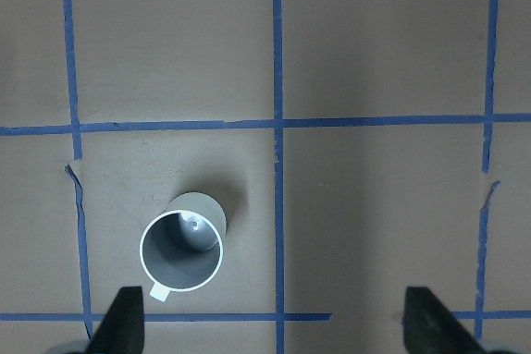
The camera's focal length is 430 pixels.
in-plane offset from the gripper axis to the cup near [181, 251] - left: 7.9 cm, then down: 10.8 cm
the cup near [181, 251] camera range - 50.8 cm
